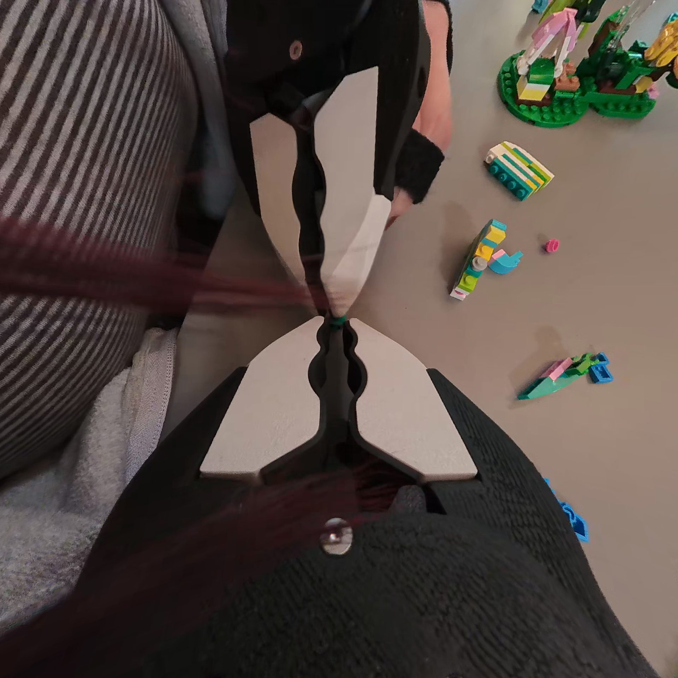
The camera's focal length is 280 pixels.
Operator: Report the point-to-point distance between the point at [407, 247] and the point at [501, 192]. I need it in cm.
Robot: Approx. 7.8 centimetres
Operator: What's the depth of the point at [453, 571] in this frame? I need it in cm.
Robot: Approx. 4.5 centimetres
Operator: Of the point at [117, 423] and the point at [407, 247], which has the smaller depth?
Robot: The point at [117, 423]
